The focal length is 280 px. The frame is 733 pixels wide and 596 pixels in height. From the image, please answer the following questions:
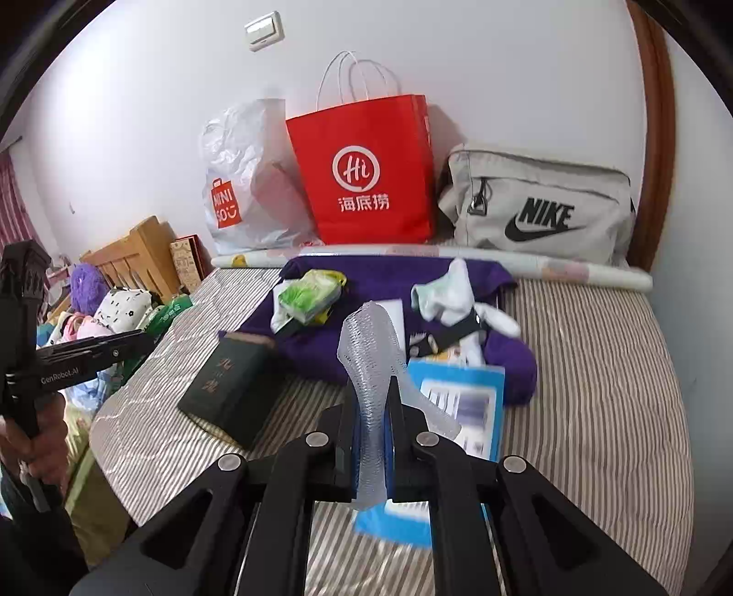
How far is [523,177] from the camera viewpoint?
35.2 centimetres

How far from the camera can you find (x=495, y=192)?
14.94 inches

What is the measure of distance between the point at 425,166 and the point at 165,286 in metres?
1.008

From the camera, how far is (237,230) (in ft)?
1.672

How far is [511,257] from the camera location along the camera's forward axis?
0.384 m

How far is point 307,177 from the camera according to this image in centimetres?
47.1

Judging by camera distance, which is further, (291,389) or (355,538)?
(291,389)

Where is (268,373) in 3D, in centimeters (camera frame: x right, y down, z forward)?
(-11.6, 6.9, 29.3)

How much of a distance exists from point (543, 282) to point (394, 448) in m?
0.413

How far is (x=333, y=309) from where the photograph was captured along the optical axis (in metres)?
0.402

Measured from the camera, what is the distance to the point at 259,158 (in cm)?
43.3

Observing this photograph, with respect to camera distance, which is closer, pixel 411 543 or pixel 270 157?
pixel 411 543

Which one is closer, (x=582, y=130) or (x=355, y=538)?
(x=355, y=538)

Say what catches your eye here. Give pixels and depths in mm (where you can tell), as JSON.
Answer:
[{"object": "striped bed", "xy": [596, 390], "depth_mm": 236}, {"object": "blue tissue box", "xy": [463, 408], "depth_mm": 204}, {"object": "clear bubble-wrap sleeve", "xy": [372, 362]}]

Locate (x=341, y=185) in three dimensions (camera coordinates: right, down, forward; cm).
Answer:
(-5.6, -22.5, 46.5)

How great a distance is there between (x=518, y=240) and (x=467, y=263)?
97 millimetres

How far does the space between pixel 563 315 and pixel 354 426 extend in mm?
365

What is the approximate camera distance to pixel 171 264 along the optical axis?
860 millimetres
